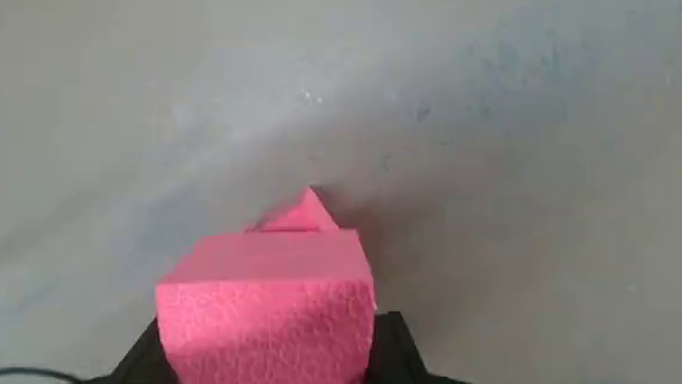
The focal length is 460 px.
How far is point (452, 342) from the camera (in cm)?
25.7
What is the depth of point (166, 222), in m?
0.25
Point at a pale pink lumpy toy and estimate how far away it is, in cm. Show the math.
Pixel: (265, 311)
Endpoints: (160, 325), (372, 325)
Size in pixels = 372 − 160 = 212 px
True size ≈ 5.4 cm
Depth = focal length × true size ÷ size in pixels = 460 × 5.4 ÷ 212 = 11.7 cm
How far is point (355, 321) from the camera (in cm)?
11.3
